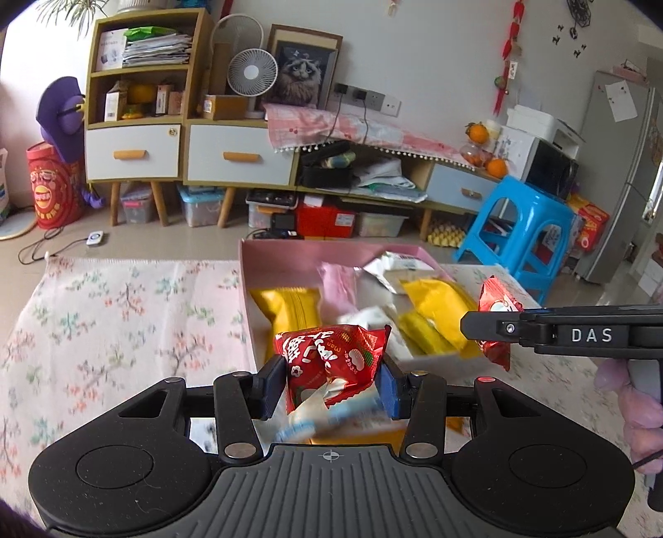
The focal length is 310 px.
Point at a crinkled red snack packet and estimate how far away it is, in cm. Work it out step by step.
Location: (339, 355)
Edge pixels: (330, 326), (340, 401)
Apparent size = √((340 - 330)² + (401 - 326)²) = 76 px
True size ≈ 3.4 cm
Distance from the camera = focal length × true size / apparent size = 310 × 3.4 / 76 = 13.9 cm
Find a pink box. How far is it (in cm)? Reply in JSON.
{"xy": [268, 262], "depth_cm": 36.8}
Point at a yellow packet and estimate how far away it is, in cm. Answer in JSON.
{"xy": [443, 301], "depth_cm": 29.6}
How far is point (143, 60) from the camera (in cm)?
63.1
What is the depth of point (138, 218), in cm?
99.6
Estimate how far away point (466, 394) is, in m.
0.091
